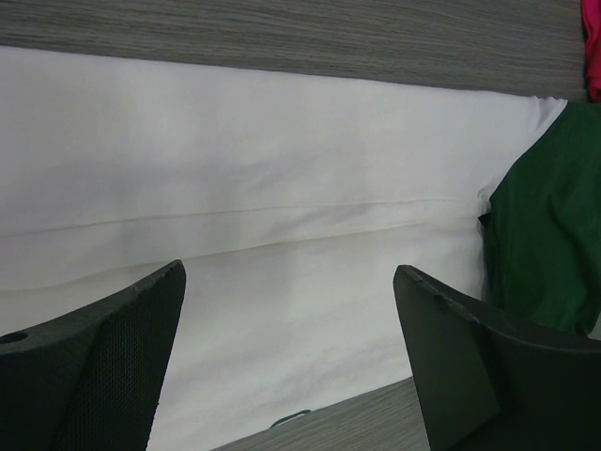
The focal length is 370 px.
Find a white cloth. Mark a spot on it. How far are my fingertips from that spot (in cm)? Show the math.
Where the fingertips would meet: at (293, 272), depth ≈ 14.9 cm
White cloth: at (291, 187), depth ≈ 24.4 cm
Forward = object depth − fingertip depth = 24.4 − 14.9 = 9.5 cm
Right of the fingertips ≈ -0.3 cm
Down from the fingertips ≈ -4.5 cm
Total distance = √(forward² + right² + down²) = √(9.5² + (-0.3)² + (-4.5)²) = 10.5 cm
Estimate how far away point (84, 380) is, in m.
0.076
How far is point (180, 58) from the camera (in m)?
0.213
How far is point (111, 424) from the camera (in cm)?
8.8
